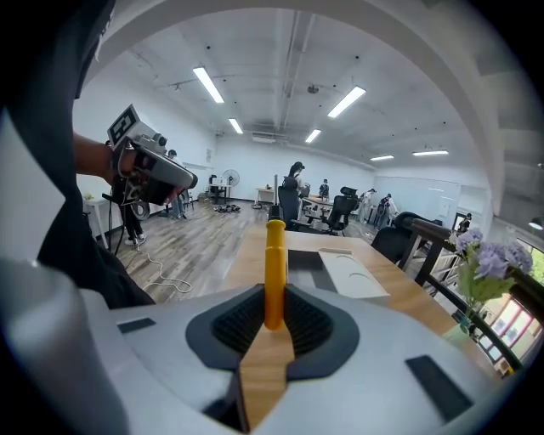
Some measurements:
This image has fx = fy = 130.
Prompt: what's the real distance the point at x=306, y=116 to the point at x=234, y=223
(Unit: centimetres) Roughly is fine.
Response: 411

Prompt: Find which of the point at x=366, y=132 and the screwdriver at x=274, y=264 lies farther from the camera.
Response: point at x=366, y=132

Prompt: For this image, determine the depth of the point at x=234, y=223. (Unit: centimetres) Roughly is fine.
Response: 304

Prompt: Checking: how far is the point at x=376, y=179 from my camera right now (centimetres)? Roughly is fine.
Response: 502

Prompt: What is the Euclidean distance between the screwdriver at x=274, y=264 and the point at x=274, y=254 (centimetres)? Roughly is fine.
Response: 1

